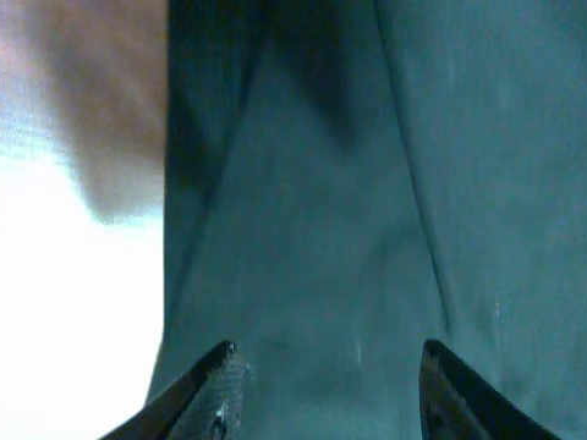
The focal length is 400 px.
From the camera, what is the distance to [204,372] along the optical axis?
0.076 m

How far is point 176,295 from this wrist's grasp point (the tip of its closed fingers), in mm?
67

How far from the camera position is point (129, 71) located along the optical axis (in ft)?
0.373

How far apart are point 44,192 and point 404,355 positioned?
161 mm

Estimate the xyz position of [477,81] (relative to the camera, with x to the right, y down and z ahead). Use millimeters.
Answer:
(69, -52, 144)

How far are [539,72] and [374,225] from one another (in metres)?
0.089

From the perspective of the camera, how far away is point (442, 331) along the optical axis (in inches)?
7.53

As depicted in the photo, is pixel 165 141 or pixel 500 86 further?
pixel 500 86

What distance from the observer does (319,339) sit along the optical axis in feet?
0.555

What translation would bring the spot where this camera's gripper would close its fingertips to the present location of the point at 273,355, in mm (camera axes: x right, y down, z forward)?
(-14, 22, 70)

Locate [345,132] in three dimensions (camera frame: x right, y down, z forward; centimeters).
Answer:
(1.8, -3.1, 13.9)

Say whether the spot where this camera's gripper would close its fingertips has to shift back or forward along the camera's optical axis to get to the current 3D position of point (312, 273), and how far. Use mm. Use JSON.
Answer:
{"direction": "forward", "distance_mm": 61}

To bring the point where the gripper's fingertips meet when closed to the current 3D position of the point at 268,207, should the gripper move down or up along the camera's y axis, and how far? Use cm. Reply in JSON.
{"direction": "up", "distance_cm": 3.8}

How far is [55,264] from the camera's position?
126mm

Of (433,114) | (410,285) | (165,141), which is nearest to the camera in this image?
(165,141)

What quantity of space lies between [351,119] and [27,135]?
0.316ft

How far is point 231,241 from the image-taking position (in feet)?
0.462

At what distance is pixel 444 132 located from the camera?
0.487 feet

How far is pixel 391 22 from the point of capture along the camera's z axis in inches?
5.05

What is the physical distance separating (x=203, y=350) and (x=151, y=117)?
87 millimetres

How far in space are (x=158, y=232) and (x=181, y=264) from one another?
0.014 m

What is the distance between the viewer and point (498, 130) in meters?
0.154

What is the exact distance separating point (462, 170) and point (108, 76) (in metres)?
0.129

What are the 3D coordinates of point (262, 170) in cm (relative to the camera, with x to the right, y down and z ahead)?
(-1.0, -1.7, 13.5)

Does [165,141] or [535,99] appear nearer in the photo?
[165,141]

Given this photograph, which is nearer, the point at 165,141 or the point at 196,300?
the point at 165,141

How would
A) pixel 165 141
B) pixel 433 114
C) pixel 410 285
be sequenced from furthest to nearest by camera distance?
pixel 410 285 → pixel 433 114 → pixel 165 141
